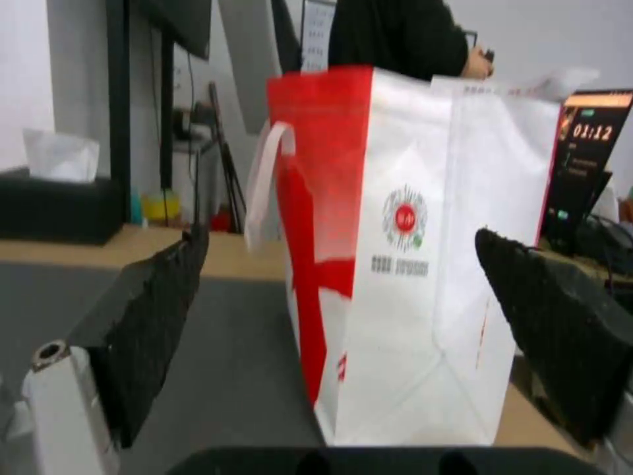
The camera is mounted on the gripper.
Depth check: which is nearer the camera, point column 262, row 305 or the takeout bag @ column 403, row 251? takeout bag @ column 403, row 251
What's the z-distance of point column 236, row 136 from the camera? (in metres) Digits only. 2.711
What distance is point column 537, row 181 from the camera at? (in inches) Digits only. 11.5
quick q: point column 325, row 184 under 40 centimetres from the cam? Yes
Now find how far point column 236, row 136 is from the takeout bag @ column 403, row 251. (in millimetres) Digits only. 2625
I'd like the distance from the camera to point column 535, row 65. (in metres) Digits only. 2.792
